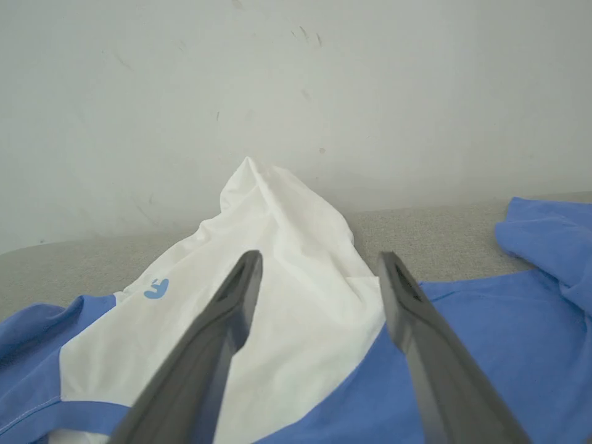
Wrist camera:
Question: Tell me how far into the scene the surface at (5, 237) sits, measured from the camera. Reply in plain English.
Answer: In this image, the depth of the surface at (5, 237) is roughly 30.9 inches.

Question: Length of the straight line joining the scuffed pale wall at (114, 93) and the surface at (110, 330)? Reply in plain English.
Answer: Measured point to point, the scuffed pale wall at (114, 93) and the surface at (110, 330) are 16.0 inches apart.

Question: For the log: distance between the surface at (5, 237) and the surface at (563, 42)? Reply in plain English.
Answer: The real-world distance between the surface at (5, 237) and the surface at (563, 42) is approximately 45.8 inches.

